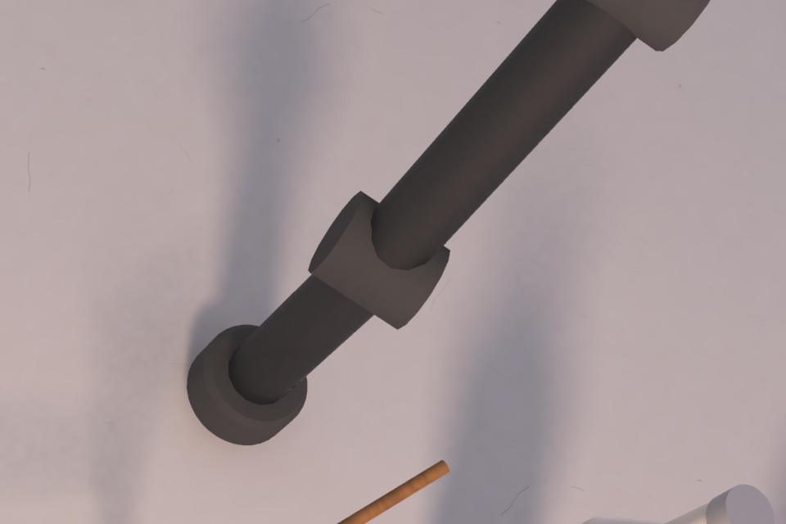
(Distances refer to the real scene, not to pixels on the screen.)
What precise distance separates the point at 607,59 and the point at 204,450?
0.402 metres

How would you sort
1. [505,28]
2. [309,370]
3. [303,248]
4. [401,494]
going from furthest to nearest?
[505,28] → [303,248] → [309,370] → [401,494]

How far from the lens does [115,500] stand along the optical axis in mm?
1112

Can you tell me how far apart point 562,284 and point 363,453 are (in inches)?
8.97

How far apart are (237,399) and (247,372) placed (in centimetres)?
2.4

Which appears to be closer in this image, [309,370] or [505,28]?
[309,370]

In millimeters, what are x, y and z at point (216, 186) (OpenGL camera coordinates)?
(-118, 51, -1247)

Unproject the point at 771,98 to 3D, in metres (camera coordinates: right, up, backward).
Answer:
(0.314, 0.135, -1.550)

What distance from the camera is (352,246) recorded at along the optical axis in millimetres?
999

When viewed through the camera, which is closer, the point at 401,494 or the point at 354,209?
the point at 401,494

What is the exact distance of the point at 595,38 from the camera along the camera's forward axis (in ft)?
2.896

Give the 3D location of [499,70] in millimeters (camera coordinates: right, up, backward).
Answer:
(53, 95, -928)

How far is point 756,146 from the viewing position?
1.515 meters

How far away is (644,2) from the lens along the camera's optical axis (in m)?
0.858

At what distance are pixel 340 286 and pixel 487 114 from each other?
0.467 feet

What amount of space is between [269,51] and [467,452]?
31.6 cm

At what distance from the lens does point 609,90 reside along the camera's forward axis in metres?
1.464

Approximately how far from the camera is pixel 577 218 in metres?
1.388

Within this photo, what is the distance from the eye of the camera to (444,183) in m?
0.960

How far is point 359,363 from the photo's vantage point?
1.238 meters

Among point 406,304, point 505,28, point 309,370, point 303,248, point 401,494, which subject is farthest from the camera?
point 505,28

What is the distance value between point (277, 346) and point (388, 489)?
0.531 feet
